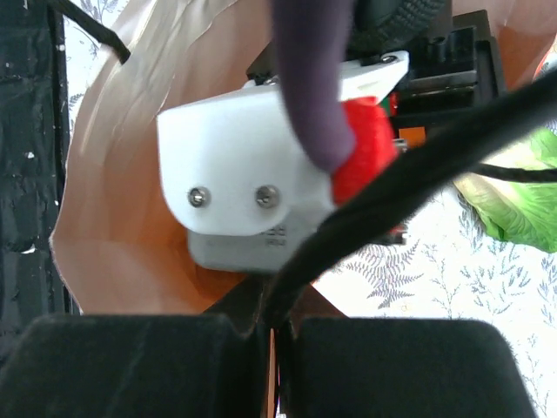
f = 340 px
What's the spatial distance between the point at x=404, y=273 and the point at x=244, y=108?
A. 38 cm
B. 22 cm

A.

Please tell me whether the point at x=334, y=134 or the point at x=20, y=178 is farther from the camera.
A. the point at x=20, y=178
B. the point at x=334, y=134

A.

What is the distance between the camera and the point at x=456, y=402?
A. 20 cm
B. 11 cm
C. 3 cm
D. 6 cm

C.

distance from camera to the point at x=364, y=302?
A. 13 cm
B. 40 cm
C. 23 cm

B.

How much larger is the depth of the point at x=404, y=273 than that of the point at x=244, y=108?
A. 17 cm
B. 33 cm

B.

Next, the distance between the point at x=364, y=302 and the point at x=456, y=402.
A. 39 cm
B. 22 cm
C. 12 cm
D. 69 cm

A.

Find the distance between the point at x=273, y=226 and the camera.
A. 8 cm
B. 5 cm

A.

